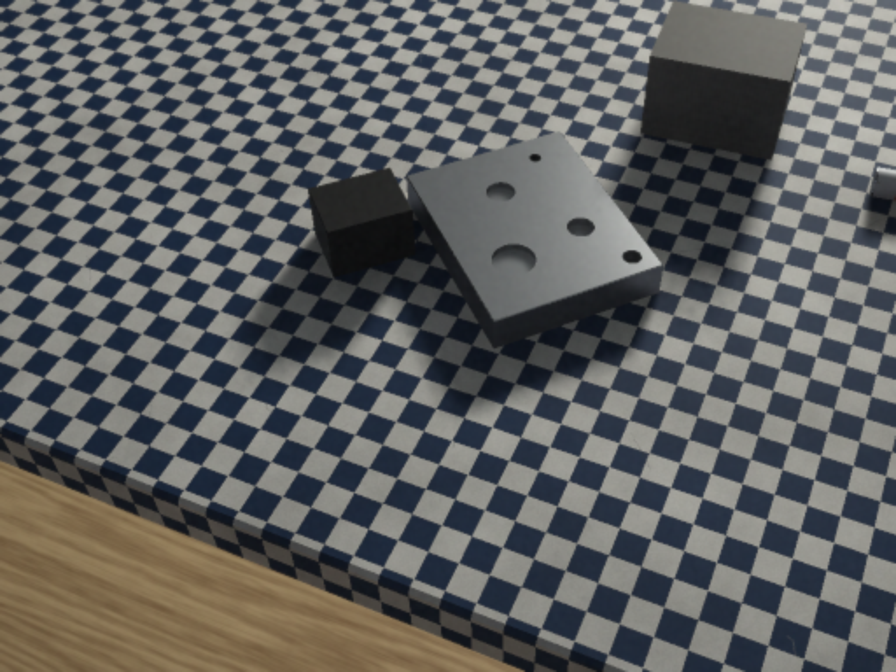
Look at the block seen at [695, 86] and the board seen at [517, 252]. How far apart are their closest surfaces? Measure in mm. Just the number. 48
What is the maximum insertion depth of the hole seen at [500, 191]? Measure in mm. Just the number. 3
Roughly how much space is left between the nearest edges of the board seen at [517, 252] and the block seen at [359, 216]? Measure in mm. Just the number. 9
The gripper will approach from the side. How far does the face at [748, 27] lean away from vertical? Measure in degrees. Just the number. 90
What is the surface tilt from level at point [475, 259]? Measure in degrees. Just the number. 0
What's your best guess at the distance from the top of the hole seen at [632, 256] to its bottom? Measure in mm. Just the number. 6
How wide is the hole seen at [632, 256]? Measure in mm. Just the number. 9
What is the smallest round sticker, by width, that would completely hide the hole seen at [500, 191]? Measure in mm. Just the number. 14
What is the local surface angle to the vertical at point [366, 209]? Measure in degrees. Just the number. 90
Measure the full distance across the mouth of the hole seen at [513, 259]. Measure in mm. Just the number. 20
